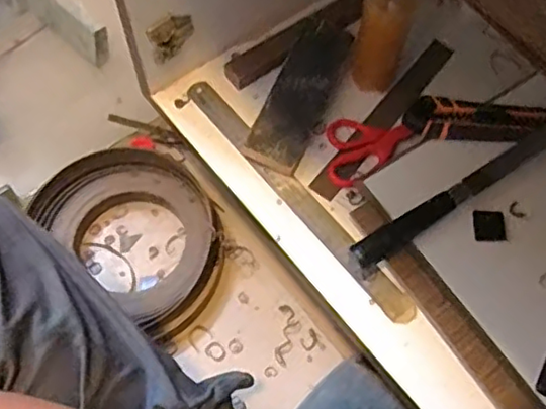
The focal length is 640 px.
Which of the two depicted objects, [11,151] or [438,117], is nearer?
[438,117]

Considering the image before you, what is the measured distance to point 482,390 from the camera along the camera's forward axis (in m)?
0.553

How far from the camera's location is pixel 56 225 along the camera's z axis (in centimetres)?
77.2

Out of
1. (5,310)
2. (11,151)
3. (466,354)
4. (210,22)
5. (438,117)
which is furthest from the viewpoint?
(11,151)

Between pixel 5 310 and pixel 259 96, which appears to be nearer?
pixel 5 310

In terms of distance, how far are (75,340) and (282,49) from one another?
39.2cm

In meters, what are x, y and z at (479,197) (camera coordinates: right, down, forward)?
(0.198, -0.007, 0.604)

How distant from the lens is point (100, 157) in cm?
80.2

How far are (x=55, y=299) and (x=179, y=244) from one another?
0.310 m

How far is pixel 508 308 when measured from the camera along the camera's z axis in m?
0.572

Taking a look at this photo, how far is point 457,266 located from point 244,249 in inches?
11.21

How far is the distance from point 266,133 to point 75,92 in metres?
0.394

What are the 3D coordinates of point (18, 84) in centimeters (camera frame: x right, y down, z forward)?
(-36.9, -17.5, 94.5)

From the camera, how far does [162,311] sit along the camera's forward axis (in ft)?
2.376

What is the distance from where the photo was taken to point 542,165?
2.025 ft

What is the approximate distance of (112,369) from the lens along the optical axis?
1.645ft

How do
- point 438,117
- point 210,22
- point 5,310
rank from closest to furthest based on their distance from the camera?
point 5,310, point 438,117, point 210,22

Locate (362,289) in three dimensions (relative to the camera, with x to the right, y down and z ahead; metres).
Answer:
(0.087, 0.083, 0.619)

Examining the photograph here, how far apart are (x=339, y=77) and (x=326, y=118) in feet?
0.167

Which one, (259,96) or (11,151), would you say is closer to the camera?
(259,96)

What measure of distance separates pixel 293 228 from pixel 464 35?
32.3cm

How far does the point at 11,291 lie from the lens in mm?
461

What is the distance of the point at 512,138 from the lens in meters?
0.623
